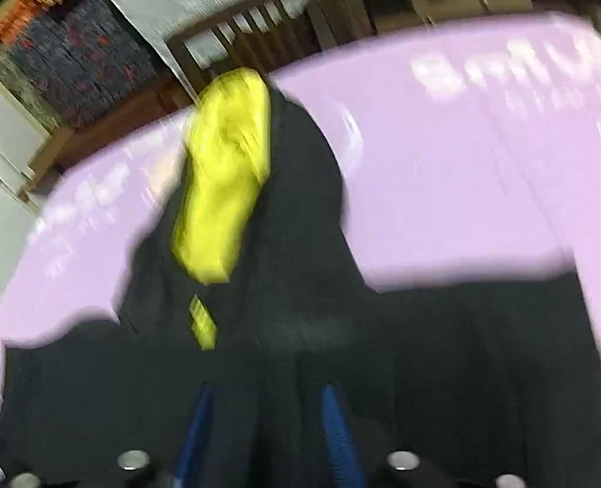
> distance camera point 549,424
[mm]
approx. 105 millimeters
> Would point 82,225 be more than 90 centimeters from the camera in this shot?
no
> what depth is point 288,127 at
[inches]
approx. 12.1 inches
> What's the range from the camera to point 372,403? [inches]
approx. 5.6 inches
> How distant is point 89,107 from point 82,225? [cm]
approx. 106.3 centimeters
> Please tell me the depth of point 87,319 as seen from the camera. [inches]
approx. 10.3 inches
